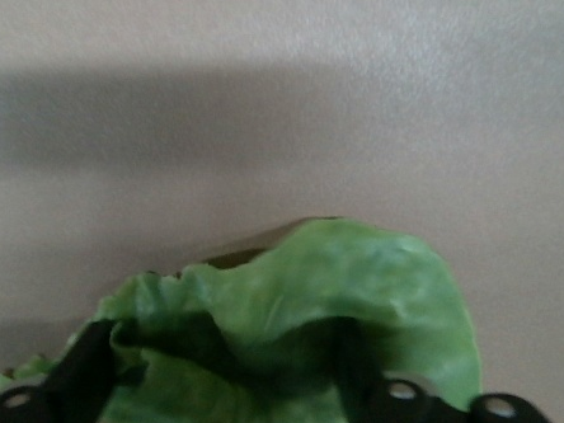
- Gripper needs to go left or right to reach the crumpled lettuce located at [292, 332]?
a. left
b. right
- b.
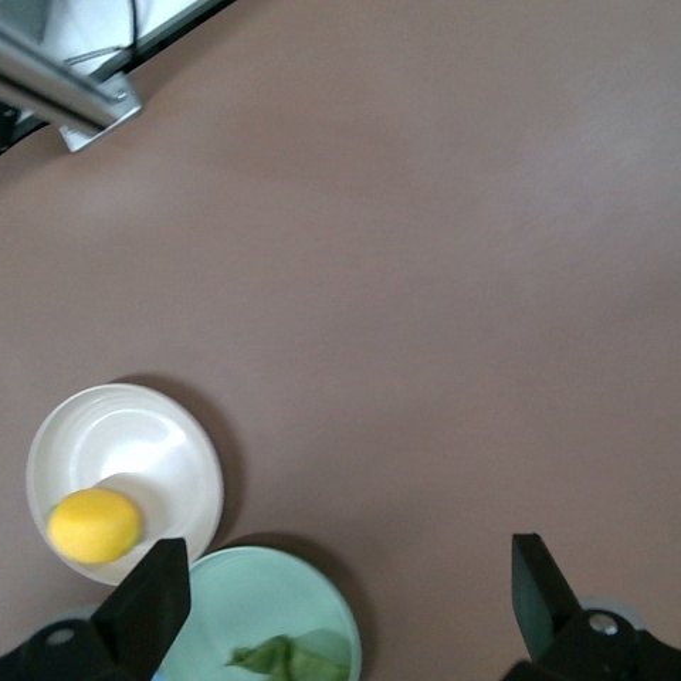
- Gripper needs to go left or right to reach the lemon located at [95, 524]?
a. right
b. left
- b.
